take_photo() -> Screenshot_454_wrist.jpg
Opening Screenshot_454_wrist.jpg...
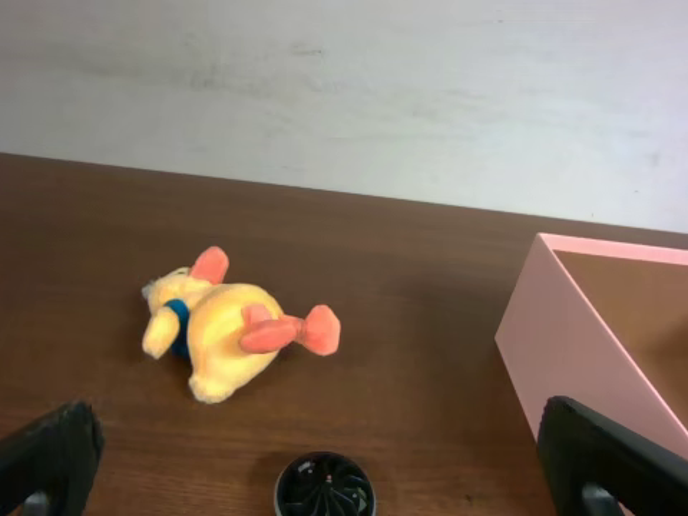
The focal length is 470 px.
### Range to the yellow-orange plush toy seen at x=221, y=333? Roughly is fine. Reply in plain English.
Somewhere near 290 mm.

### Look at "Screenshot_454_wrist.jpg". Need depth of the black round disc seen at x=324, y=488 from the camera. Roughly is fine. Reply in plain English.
Estimated at 239 mm.

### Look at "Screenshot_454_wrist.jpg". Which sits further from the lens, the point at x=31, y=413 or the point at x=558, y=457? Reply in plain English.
It's the point at x=31, y=413.

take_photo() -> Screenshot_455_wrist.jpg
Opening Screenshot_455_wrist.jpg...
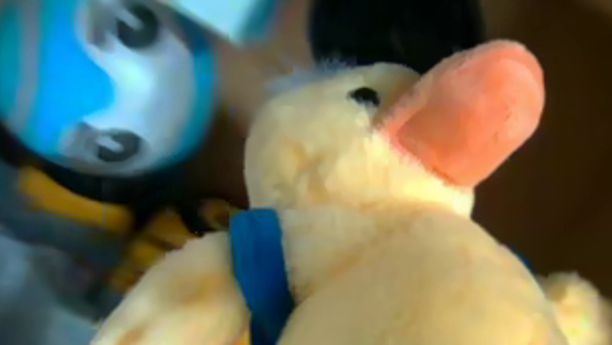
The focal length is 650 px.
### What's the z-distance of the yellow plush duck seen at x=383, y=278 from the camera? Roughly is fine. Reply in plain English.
I'd say 96 mm.

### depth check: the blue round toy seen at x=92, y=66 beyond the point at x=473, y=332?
yep

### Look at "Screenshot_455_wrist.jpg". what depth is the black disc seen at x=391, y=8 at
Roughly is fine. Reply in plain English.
The depth is 173 mm.

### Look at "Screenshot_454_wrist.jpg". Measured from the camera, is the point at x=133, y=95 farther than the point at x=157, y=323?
yep

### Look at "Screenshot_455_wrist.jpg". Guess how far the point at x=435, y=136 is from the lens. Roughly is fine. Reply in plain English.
About 112 mm from the camera.

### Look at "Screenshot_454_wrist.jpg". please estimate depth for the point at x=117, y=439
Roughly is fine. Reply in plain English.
Roughly 267 mm.

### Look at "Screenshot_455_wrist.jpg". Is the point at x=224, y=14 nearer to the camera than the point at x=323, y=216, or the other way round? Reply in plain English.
The point at x=323, y=216 is closer to the camera.

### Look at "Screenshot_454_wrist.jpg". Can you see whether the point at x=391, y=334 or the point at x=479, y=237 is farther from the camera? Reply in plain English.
The point at x=479, y=237 is more distant.

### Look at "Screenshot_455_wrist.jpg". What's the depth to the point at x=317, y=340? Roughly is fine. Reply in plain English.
93 mm or so.

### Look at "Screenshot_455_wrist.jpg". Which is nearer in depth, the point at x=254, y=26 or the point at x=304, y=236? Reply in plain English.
Looks like the point at x=304, y=236.

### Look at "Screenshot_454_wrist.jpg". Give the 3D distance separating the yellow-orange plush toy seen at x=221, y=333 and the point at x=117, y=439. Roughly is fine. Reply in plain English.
Around 86 mm.

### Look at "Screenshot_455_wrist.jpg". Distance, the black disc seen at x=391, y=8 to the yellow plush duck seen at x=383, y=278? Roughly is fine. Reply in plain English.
roughly 98 mm

